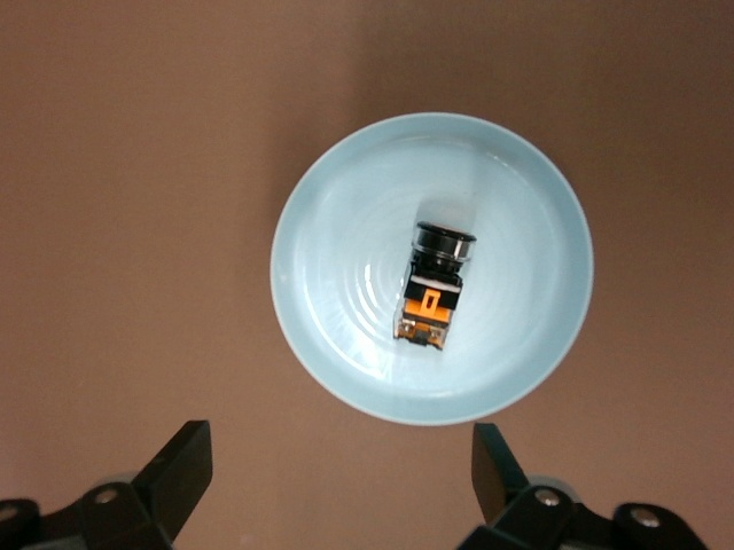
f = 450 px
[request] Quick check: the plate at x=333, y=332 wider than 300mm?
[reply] no
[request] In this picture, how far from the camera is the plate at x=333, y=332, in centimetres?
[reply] 28.2cm
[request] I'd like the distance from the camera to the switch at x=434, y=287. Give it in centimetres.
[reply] 23.9cm
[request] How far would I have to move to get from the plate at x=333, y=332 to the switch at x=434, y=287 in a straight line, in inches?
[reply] 3.1in
